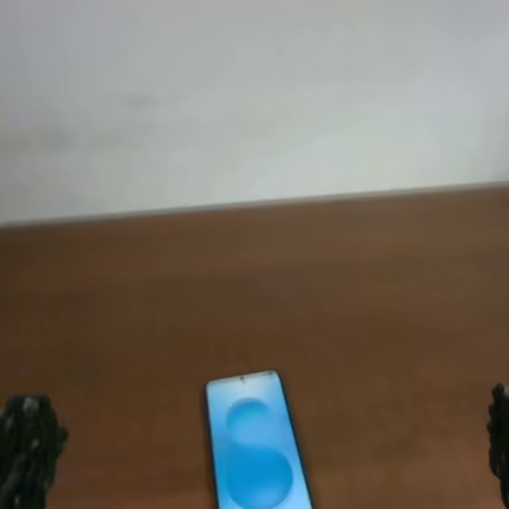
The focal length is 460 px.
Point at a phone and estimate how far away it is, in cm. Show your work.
Location: (259, 480)
Opposite edges: (213, 450), (294, 439)
Span in pixels = sqrt((294 - 213)^2 + (450 - 439)^2) = 82 px
Physical span ≈ 7.2 cm
Depth = focal length * physical span / span in pixels = 460 * 7.2 / 82 = 40.4 cm
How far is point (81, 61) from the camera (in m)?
0.55
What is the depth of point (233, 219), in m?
0.67
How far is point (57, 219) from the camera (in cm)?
66.8
